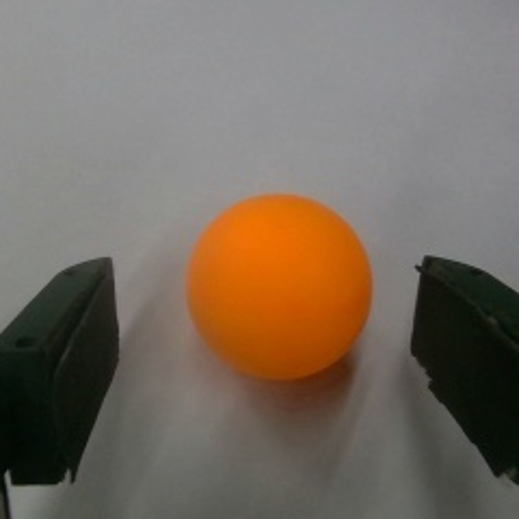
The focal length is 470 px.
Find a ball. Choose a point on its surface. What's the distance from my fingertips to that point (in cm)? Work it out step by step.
Where the fingertips would meet: at (258, 290), depth ≈ 11.4 cm
Ball: at (280, 286), depth ≈ 8.7 cm
Ahead = object depth - fingertip depth = 8.7 - 11.4 = -2.7 cm
Right of the fingertips ≈ 0.2 cm
Down from the fingertips ≈ -0.3 cm
Distance = √(ahead² + right² + down²) = √((-2.7)² + 0.2² + (-0.3)²) = 2.7 cm
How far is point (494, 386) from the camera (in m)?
0.07
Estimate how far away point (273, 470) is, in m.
0.10
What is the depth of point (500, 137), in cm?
17.7
